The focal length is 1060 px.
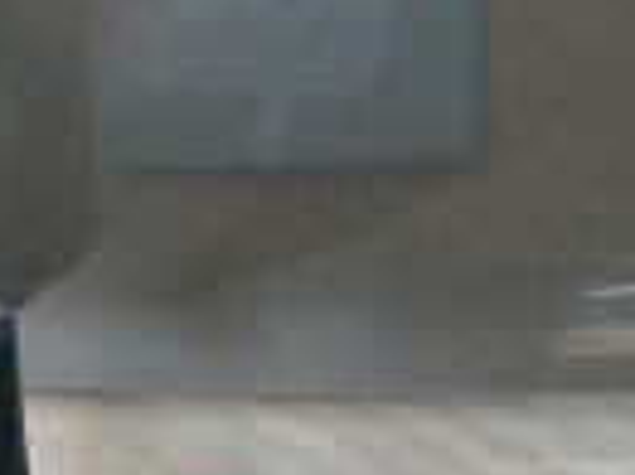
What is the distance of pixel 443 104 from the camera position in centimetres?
6.6

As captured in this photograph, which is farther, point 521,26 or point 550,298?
point 550,298

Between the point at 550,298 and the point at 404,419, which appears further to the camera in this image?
the point at 404,419

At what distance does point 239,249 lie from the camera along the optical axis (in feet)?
0.271

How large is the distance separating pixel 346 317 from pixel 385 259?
0.035 ft

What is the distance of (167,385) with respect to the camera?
0.123 metres

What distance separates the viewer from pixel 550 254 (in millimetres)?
80

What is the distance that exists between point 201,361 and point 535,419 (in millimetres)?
39

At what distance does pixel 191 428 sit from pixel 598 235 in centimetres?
6.1

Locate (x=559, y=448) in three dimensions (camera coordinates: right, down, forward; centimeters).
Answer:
(2.7, 2.4, 11.5)

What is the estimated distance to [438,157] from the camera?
71 millimetres

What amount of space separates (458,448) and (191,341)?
0.119 ft

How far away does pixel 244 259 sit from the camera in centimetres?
8.4

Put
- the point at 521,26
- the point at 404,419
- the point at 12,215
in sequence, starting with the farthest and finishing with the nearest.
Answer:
1. the point at 404,419
2. the point at 12,215
3. the point at 521,26

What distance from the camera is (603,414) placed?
0.383 feet

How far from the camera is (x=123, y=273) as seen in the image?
0.287 feet

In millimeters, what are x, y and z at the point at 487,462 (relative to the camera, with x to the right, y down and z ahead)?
(19, 25, 115)

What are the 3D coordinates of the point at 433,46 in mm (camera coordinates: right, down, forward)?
(7, -11, 62)

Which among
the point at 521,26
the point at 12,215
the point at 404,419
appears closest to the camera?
the point at 521,26

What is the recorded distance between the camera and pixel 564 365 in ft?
0.365
